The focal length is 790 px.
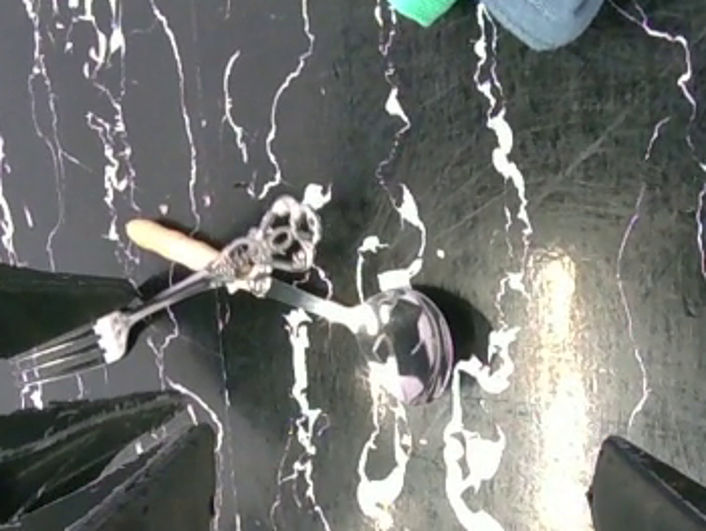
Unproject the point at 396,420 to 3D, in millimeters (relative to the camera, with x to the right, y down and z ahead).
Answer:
(16, 55, 277)

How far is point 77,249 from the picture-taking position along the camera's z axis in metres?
0.382

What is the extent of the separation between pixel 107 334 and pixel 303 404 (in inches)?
4.45

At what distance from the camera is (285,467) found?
1.027 ft

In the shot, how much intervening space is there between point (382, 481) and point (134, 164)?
0.568ft

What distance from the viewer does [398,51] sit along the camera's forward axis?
26.4 cm

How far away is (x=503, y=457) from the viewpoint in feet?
0.825

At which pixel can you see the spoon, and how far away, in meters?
(406, 344), 0.252 meters

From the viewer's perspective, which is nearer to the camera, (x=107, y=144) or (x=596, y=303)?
(x=596, y=303)

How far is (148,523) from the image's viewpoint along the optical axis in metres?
0.112

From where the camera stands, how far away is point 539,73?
234mm

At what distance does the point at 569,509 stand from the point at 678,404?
0.164ft

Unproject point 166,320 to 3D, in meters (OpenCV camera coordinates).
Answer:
(-0.081, 0.024, 0.348)

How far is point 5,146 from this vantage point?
41.0 centimetres

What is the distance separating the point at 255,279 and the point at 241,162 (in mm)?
45

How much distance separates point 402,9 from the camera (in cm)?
22.8

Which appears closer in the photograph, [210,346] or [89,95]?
[210,346]

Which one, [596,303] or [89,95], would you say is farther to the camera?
[89,95]
